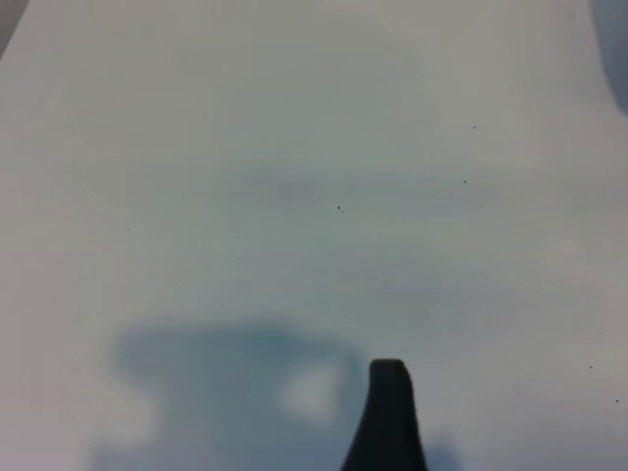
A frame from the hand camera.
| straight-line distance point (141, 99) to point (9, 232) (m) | 0.14 |
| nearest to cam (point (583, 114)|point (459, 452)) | point (459, 452) |
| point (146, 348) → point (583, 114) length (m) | 0.35 |
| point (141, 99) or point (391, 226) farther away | point (141, 99) |
